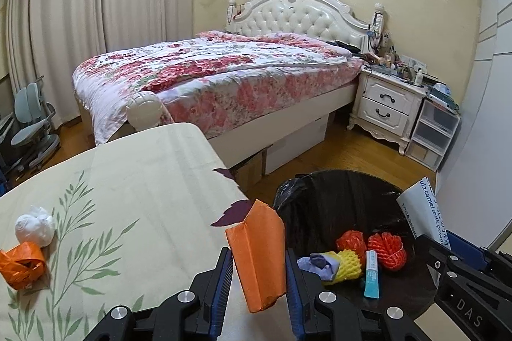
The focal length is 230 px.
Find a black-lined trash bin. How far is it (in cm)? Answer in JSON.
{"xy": [330, 202], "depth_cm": 36.9}
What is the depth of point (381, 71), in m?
1.363
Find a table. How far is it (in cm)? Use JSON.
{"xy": [141, 183], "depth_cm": 22.4}
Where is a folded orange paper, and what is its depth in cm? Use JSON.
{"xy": [258, 252], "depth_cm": 10.9}
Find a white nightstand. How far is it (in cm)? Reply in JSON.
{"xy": [388, 107], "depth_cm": 140.6}
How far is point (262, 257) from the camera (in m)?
0.107
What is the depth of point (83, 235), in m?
0.168
